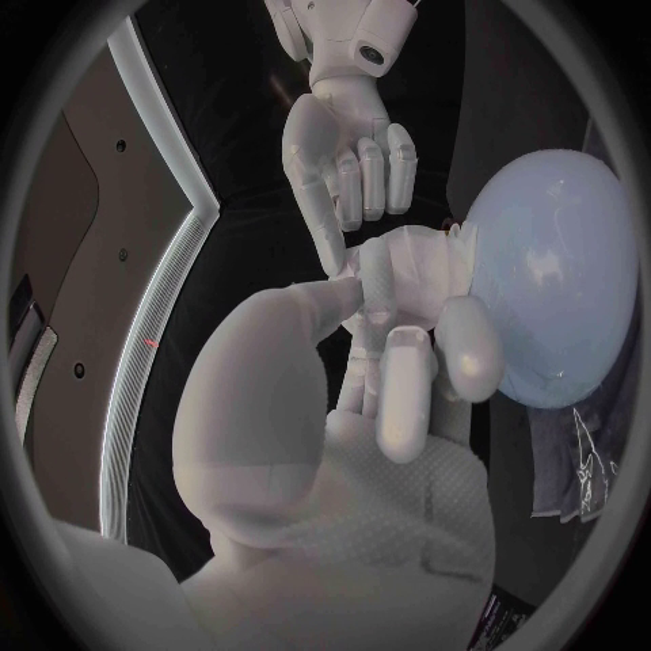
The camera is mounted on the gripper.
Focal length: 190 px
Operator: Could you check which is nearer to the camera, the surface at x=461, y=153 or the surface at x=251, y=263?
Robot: the surface at x=461, y=153
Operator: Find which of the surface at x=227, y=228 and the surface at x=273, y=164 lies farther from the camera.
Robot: the surface at x=227, y=228
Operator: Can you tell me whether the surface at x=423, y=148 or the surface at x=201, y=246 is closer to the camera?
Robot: the surface at x=423, y=148
